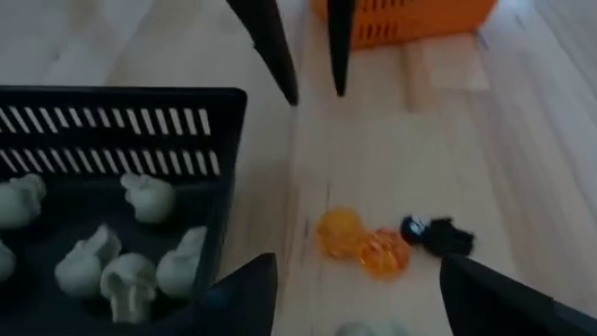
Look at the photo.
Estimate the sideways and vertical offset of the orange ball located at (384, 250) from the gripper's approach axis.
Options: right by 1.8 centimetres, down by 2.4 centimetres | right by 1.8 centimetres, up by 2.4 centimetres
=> right by 1.8 centimetres, down by 2.4 centimetres
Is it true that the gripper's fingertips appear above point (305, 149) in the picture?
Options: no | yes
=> no
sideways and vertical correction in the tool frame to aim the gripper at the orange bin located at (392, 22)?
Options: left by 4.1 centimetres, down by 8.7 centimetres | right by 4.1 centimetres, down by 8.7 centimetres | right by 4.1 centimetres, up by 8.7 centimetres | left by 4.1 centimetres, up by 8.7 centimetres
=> right by 4.1 centimetres, up by 8.7 centimetres
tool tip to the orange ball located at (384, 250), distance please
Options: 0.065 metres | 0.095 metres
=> 0.065 metres
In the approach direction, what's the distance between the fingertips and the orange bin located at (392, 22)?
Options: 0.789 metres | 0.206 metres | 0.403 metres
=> 0.206 metres
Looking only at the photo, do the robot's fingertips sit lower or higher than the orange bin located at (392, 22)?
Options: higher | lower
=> lower
